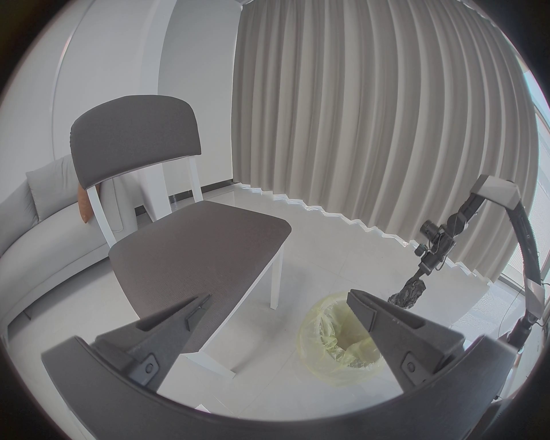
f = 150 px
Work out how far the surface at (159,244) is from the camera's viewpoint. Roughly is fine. 0.3 m
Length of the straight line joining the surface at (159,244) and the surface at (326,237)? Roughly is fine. 1.1 m
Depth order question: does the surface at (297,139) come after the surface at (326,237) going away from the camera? Yes
